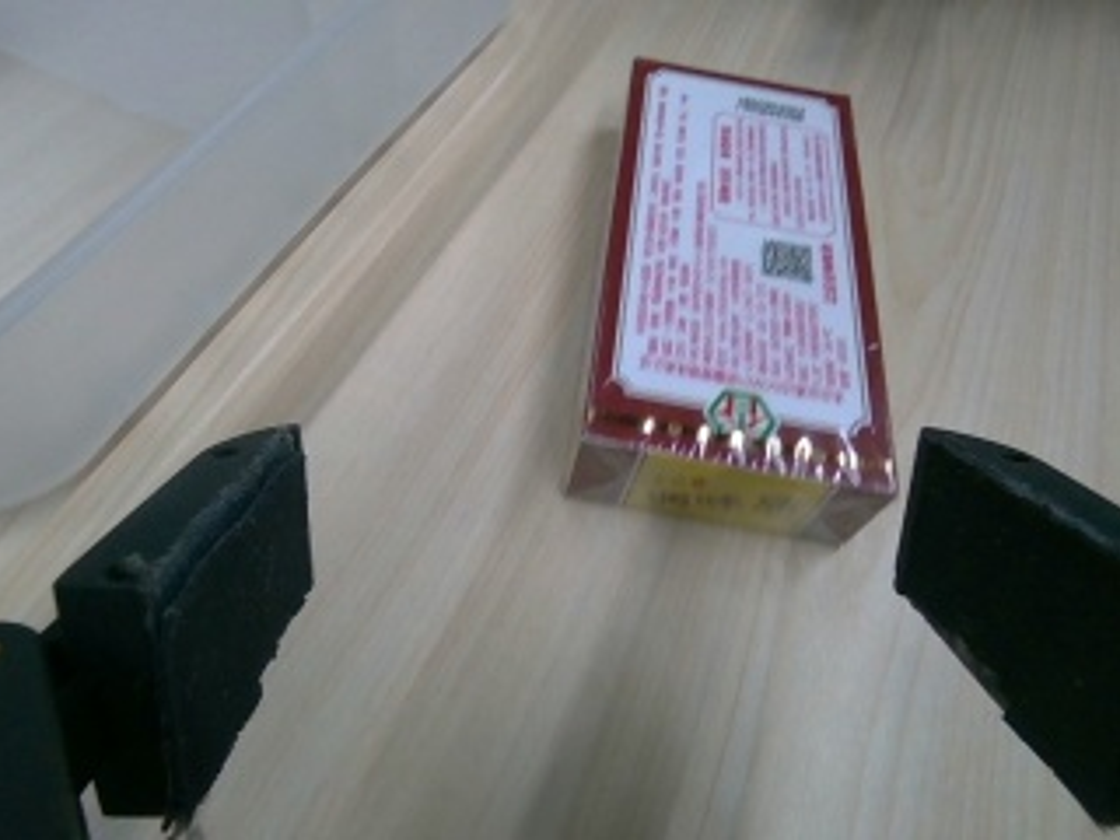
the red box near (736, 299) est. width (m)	0.057
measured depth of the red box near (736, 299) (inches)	6.2
